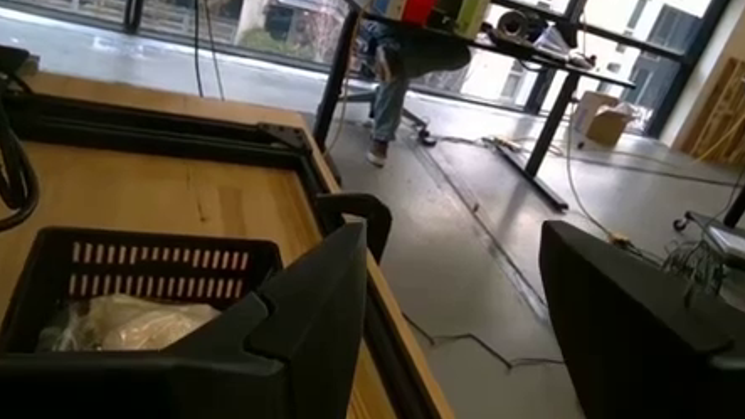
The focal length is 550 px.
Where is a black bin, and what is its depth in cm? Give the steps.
Location: (88, 263)
Opposite edges: (12, 296), (263, 240)
Apparent span = √((263 - 12)² + (296 - 240)²) = 257 px
True span ≈ 15.8 cm
Distance from the camera = focal length · true span / apparent span = 550 · 15.8 / 257 = 33.8 cm
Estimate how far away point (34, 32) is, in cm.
285.7
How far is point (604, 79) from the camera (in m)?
2.891
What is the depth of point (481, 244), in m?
2.436
